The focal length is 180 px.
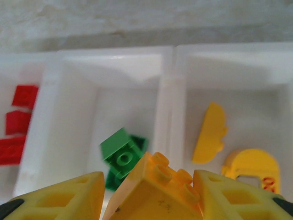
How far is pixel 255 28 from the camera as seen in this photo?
0.738 feet

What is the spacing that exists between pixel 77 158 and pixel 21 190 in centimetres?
6.3

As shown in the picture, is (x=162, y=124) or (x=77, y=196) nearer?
(x=77, y=196)

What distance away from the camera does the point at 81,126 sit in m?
0.216

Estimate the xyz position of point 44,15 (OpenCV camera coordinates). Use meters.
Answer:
(-0.181, -0.171, 0.317)

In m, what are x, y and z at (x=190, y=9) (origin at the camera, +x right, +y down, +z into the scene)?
(0.062, -0.145, 0.252)

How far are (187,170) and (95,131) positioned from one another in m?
0.124

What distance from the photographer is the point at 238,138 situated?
197mm

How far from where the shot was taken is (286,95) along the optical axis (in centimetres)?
18.3

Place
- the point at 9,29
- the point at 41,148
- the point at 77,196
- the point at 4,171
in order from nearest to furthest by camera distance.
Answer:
the point at 77,196
the point at 41,148
the point at 4,171
the point at 9,29

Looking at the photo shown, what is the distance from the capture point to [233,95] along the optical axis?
0.206 metres

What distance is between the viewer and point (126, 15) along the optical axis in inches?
10.84

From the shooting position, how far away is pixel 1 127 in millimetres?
240

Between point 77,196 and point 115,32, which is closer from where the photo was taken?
point 77,196

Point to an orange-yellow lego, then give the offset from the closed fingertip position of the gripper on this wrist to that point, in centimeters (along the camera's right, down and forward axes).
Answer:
[155,193], offset (0.3, -0.3, -2.2)

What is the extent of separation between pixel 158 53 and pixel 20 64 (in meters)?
0.159

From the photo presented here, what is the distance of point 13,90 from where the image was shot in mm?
256

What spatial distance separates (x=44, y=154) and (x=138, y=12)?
0.232 metres
